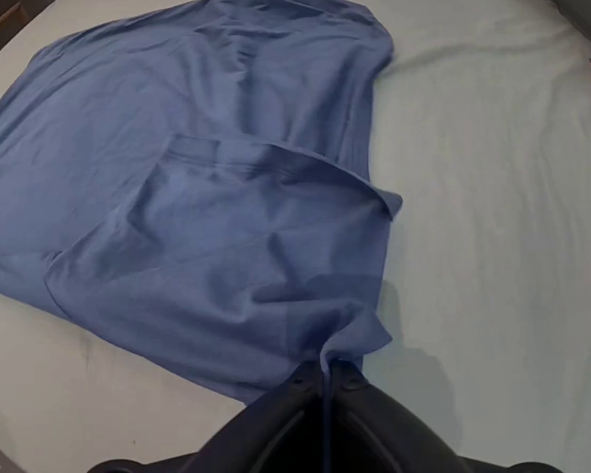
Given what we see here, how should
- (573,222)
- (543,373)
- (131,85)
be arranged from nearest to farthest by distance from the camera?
(543,373) < (573,222) < (131,85)

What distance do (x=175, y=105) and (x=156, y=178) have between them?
0.308 feet

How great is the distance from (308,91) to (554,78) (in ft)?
1.321

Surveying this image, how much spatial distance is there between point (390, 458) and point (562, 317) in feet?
0.717

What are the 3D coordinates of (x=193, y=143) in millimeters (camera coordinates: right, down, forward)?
(-84, -75, 228)

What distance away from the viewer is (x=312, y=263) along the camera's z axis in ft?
0.598

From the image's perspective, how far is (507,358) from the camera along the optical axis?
0.526 feet

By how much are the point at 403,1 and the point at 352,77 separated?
0.300 m

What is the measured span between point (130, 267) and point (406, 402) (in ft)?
0.667

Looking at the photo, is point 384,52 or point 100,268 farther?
point 384,52

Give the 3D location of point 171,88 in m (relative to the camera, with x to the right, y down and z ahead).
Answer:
(-0.134, -0.154, 0.275)

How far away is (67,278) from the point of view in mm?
183

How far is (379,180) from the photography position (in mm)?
224

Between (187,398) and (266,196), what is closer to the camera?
(187,398)

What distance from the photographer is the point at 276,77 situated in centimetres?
27.1

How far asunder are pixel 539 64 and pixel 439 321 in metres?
0.458

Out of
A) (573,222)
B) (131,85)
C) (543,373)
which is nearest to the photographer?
(543,373)

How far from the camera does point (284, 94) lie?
10.16 inches

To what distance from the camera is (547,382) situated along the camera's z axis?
14.7cm

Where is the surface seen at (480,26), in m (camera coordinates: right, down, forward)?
(0.302, -0.362, 0.355)

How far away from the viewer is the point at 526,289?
0.179 meters

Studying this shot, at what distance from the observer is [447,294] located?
184 mm
